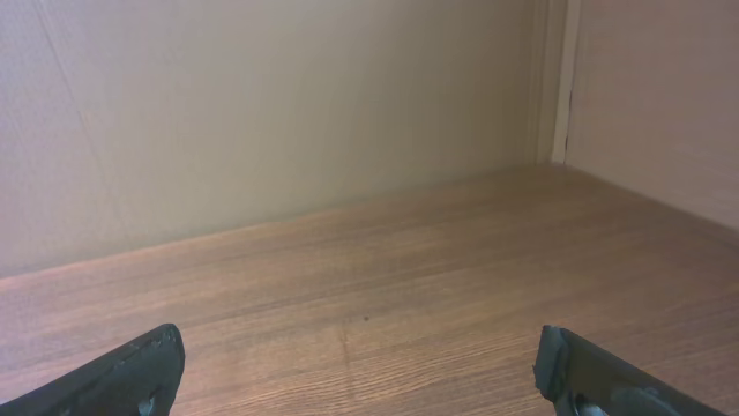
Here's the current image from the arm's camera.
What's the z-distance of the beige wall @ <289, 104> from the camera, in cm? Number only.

57.1

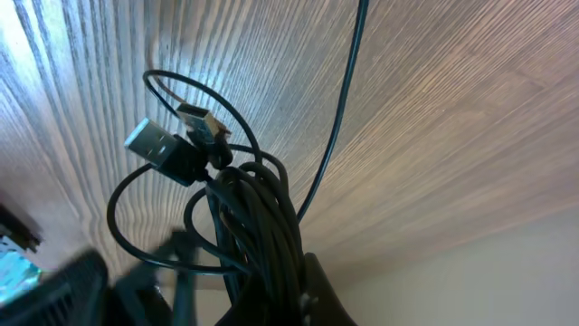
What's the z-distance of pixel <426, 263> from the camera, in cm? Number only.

64.1

